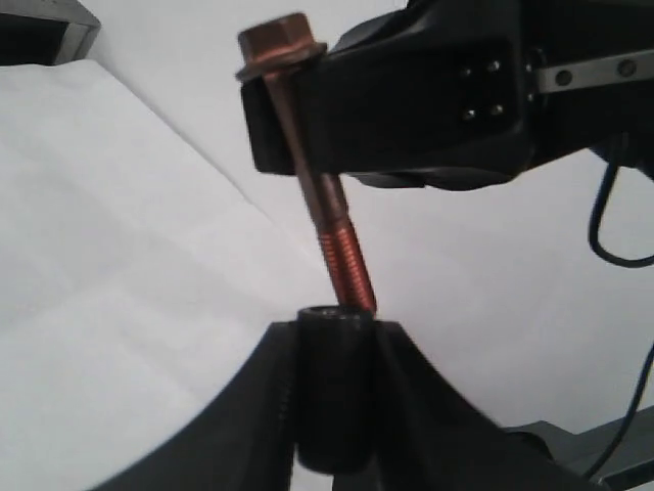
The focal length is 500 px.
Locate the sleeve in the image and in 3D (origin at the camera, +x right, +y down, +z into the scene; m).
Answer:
(332, 400), at (0.001, 0.037, 0.105)

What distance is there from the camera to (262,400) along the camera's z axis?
0.268 feet

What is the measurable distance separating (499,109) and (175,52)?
0.73 metres

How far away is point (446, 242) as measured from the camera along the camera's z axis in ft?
2.38

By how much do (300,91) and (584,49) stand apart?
0.07m

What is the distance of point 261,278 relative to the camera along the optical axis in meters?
0.66

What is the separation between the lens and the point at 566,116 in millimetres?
132

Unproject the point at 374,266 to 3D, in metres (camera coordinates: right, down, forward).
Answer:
(0.071, 0.065, 0.769)

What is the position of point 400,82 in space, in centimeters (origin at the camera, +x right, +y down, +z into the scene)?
(1.8, -3.4, 12.3)

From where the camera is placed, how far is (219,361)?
1.677 ft

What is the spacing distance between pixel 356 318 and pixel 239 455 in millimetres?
46

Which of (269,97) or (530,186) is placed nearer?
(269,97)

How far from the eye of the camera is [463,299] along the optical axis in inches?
29.15

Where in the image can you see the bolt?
[312,195]

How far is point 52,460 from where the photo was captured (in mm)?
349

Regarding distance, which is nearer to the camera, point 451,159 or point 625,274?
point 451,159

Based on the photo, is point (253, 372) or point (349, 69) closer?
point (253, 372)

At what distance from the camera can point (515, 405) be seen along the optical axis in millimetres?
763
